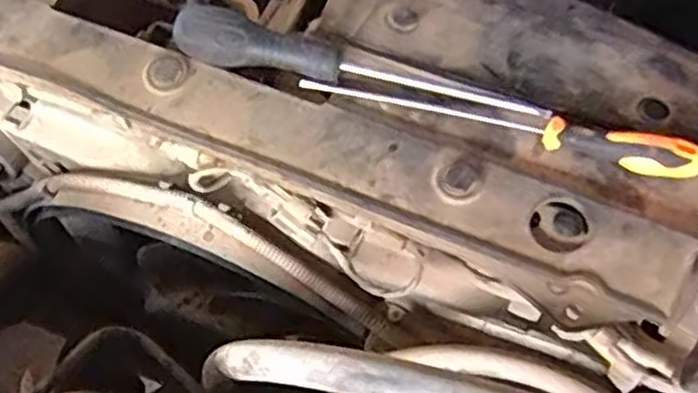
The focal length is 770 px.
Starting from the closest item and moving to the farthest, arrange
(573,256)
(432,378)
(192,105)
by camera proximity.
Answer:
(432,378) → (573,256) → (192,105)

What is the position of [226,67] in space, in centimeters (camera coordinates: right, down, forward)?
(-7.7, -8.0, 48.3)

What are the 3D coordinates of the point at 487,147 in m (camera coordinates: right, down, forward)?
(0.079, -0.028, 0.460)

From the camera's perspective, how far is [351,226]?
19.92 inches

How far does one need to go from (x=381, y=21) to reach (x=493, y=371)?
0.230m

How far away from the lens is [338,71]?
0.474 meters

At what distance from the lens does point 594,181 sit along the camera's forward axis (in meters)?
0.450

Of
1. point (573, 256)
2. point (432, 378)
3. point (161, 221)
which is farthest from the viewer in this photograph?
point (161, 221)

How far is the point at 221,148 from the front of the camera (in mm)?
459

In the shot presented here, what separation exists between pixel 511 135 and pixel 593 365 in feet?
0.593

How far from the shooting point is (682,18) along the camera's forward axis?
0.645 m

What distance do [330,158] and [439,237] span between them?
0.078m

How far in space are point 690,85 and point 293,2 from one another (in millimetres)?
249

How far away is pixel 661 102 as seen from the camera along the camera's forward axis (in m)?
0.474

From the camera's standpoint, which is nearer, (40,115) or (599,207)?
(599,207)

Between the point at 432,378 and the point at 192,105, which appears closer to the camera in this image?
the point at 432,378

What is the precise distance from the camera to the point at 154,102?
1.550 feet

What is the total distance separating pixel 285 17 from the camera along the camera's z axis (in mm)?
513

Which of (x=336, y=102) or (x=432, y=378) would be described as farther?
(x=336, y=102)

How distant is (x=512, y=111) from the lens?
46.5cm

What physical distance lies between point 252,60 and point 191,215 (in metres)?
0.126

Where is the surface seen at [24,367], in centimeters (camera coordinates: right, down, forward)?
(-49.4, 26.0, 112.5)

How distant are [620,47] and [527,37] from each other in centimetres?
5.7
